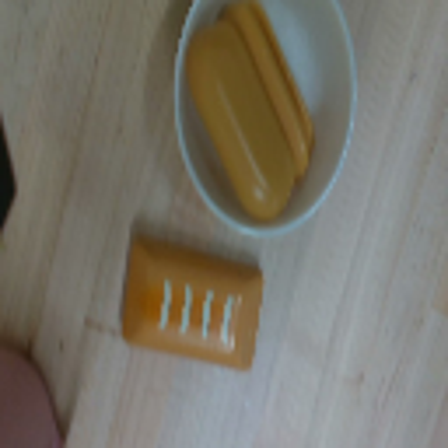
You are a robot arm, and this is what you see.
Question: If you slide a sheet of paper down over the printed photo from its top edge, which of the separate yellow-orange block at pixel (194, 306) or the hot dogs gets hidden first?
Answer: the hot dogs

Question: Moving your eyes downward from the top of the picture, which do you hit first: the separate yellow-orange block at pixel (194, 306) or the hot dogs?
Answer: the hot dogs

